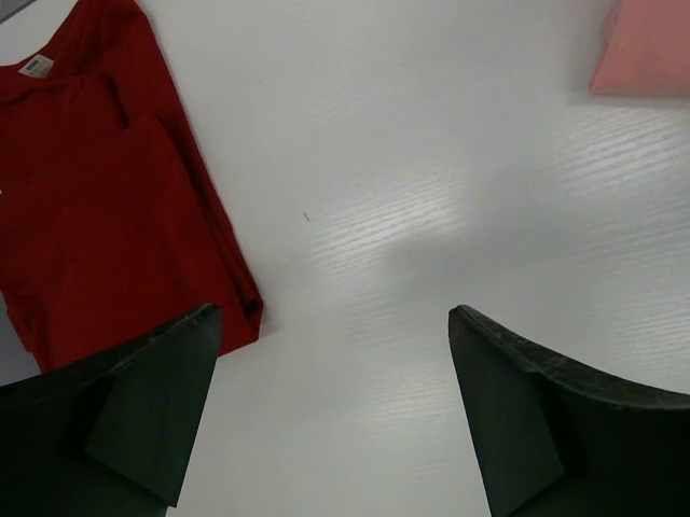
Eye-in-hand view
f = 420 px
Operator: What's the depth to the spot at (4,403)?
[A] 4.6cm [B] 6.7cm
Robot: [B]
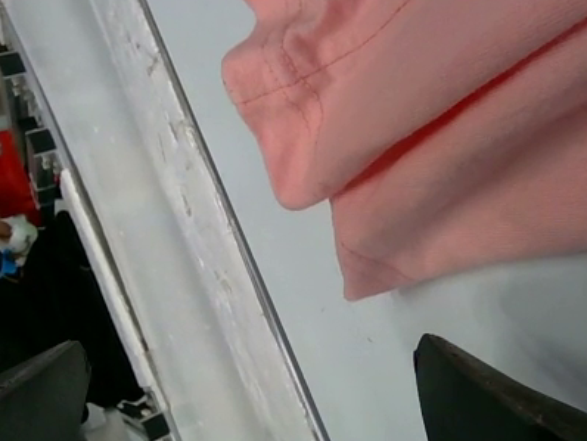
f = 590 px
Operator: What's the depth to the spot at (513,354)?
[A] 7.1cm [B] 3.2cm [C] 15.5cm [D] 1.5cm
Robot: [C]
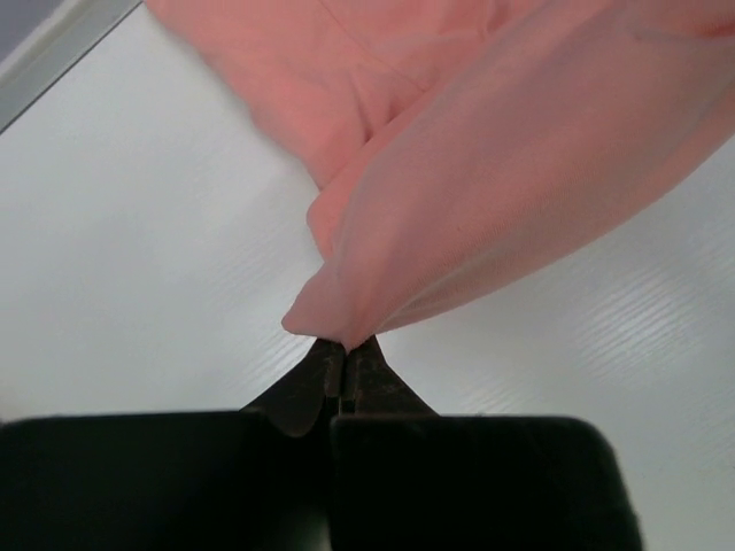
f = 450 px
Operator: What's the depth to the spot at (263,175)?
[A] 16.7cm [B] 28.3cm
Robot: [B]
